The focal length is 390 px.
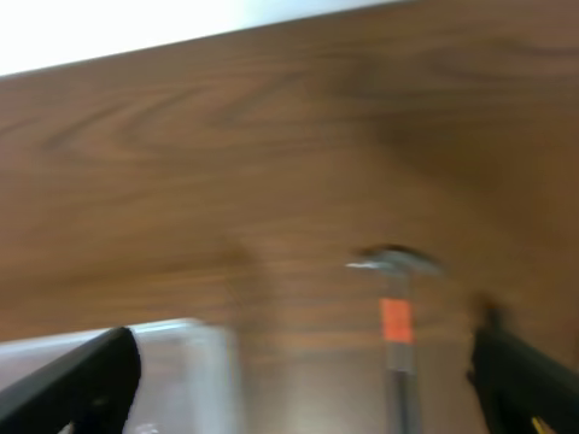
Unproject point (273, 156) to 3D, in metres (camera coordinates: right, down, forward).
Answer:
(-0.016, -0.061, 0.394)

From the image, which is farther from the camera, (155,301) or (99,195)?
(99,195)

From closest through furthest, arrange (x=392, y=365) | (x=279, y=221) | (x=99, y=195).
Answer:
(x=392, y=365), (x=279, y=221), (x=99, y=195)

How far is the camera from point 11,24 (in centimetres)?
38.9

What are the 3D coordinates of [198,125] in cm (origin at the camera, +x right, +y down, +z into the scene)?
(-9.6, -9.6, 41.4)

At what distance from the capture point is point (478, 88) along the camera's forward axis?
0.375m

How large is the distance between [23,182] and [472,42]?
49.8cm

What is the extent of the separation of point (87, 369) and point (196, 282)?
1.020ft

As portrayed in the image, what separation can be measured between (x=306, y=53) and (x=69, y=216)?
30.4cm

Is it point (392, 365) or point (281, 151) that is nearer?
point (392, 365)

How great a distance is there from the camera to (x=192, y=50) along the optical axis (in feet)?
1.424

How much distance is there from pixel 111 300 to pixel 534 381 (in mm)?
391

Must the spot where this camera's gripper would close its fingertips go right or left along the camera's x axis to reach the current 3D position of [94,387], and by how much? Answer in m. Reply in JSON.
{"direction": "left", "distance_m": 0.040}

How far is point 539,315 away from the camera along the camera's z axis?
0.326 m

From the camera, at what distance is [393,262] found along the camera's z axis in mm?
354

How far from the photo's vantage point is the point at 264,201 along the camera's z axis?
38.6cm

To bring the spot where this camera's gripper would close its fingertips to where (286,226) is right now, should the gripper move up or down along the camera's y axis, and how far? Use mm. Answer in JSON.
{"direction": "up", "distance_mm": 26}

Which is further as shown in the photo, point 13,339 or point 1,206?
point 1,206

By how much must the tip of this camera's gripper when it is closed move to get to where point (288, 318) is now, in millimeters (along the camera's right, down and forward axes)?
(-2, 59, 264)

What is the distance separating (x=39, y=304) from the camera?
400 mm

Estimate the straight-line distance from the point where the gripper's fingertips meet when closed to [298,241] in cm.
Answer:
27.8

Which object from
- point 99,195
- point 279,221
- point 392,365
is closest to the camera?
point 392,365

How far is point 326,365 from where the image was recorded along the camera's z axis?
34.5cm

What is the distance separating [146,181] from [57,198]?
10.3 cm

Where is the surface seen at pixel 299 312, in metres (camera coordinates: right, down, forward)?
(0.010, 0.088, 0.358)

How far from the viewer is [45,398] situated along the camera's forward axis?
0.208ft

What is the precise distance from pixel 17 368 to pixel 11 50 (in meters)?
0.334
